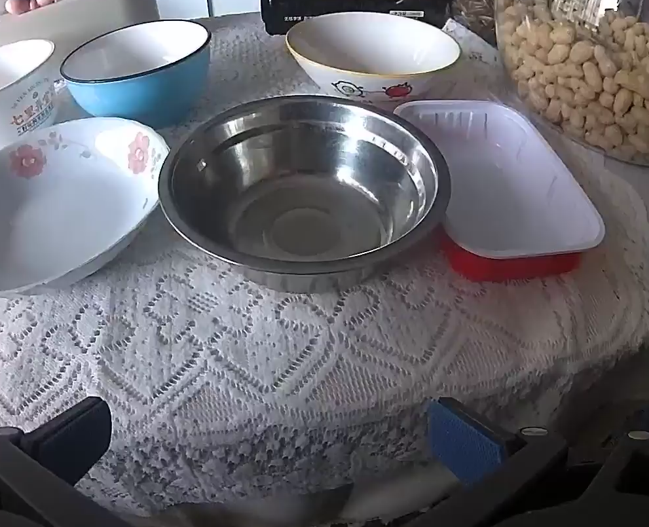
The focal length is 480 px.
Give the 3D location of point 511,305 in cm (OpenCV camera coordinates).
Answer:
(11.6, 2.5, 28.5)

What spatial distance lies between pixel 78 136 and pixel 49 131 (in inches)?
1.12

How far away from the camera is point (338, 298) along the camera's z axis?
0.287 m

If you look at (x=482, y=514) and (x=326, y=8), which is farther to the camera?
(x=326, y=8)

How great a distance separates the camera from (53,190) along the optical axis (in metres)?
0.345

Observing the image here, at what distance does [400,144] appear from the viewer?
0.318 meters

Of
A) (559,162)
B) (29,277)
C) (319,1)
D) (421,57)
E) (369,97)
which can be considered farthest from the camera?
(319,1)

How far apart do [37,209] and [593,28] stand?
49.1 cm

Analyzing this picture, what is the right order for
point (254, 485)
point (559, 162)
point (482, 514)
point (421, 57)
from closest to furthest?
point (482, 514) < point (254, 485) < point (559, 162) < point (421, 57)

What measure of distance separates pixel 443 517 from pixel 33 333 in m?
0.281

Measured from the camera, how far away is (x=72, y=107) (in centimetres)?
45.6

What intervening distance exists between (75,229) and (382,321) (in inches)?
8.79

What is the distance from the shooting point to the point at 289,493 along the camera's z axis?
25.3 cm

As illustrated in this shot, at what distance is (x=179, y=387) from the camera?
0.243 m

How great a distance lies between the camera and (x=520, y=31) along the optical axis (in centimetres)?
39.3

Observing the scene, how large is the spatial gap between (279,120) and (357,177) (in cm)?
6.7

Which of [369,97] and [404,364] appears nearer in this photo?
[404,364]

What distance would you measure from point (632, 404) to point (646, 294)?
82mm

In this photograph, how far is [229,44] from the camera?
551 mm

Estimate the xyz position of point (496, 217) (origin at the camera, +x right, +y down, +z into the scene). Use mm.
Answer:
(126, -34, 339)

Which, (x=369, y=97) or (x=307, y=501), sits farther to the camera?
(x=369, y=97)

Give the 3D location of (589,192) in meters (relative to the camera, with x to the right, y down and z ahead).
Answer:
(0.227, -0.061, 0.369)

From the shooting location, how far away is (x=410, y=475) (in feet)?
0.873
